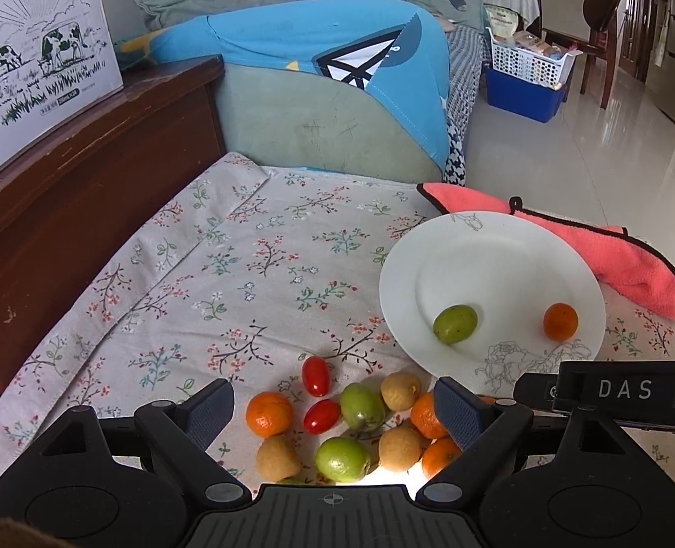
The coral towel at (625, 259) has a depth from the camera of 11.4 inches.
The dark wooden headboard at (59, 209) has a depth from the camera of 10.7 inches.
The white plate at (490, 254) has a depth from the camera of 13.3 inches.
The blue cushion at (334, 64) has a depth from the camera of 15.5 inches.
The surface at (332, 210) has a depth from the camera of 17.0 inches.
